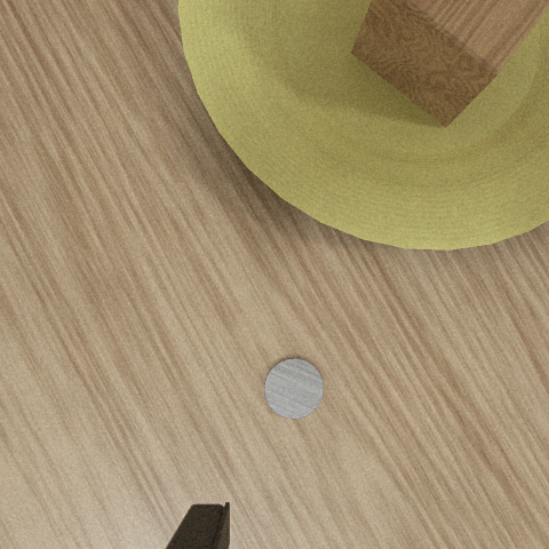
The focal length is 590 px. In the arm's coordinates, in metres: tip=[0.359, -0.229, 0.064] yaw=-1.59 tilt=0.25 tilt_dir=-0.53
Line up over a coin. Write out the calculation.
Coin: at (293, 388)
Going straight down, the gripper lands at: (327, 440)
Gap right in the picture ~ -0.012 m
Gap up in the picture ~ 0.020 m
Picture right, in the arm's axes = (cos(yaw), sin(yaw)) = (cos(-1.59), sin(-1.59)) = (-0.019, -1.000)
Picture up, in the arm's axes = (-sin(yaw), cos(yaw)) = (1.000, -0.019)
Move = gap right * picture right + gap up * picture up = -0.012 * (-0.019, -1.000) + 0.020 * (1.000, -0.019) = (0.020, 0.012) m
Goal = tip + move = (0.359, -0.229) + (0.020, 0.012) = (0.379, -0.217) m
Length of the move = sqrt(0.020**2 + 0.012**2) = 0.023 m
Lined up already (within 0.02 m)? 0.023 >= 0.02, so no
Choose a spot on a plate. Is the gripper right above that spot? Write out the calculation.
Plate: at (397, 150)
Going straight down, the gripper lands at: (327, 440)
Gap right in the picture ~ 0.029 m
Gap up in the picture ~ 0.112 m
Picture right, in the arm's axes = (cos(yaw), sin(yaw)) = (cos(-1.59), sin(-1.59)) = (-0.019, -1.000)
Picture up, in the arm's axes = (-sin(yaw), cos(yaw)) = (1.000, -0.019)
Move = gap right * picture right + gap up * picture up = 0.029 * (-0.019, -1.000) + 0.112 * (1.000, -0.019) = (0.111, -0.031) m
Goal = tip + move = (0.359, -0.229) + (0.111, -0.031) = (0.470, -0.260) m
Length of the move = sqrt(0.111**2 + (-0.031)**2) = 0.115 m
Lined up (within 0.02 m)? 0.115 >= 0.02, so no
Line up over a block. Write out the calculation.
Block: at (444, 47)
Going straight down, the gripper lands at: (327, 440)
Gap right in the picture ~ 0.033 m
Gap up in the picture ~ 0.133 m
Picture right, in the arm's axes = (cos(yaw), sin(yaw)) = (cos(-1.59), sin(-1.59)) = (-0.019, -1.000)
Picture up, in the arm's axes = (-sin(yaw), cos(yaw)) = (1.000, -0.019)
Move = gap right * picture right + gap up * picture up = 0.033 * (-0.019, -1.000) + 0.133 * (1.000, -0.019) = (0.132, -0.036) m
Goal = tip + move = (0.359, -0.229) + (0.132, -0.036) = (0.491, -0.265) m
Length of the move = sqrt(0.132**2 + (-0.036)**2) = 0.137 m
Lined up already (within 0.02 m)? 0.137 >= 0.02, so no
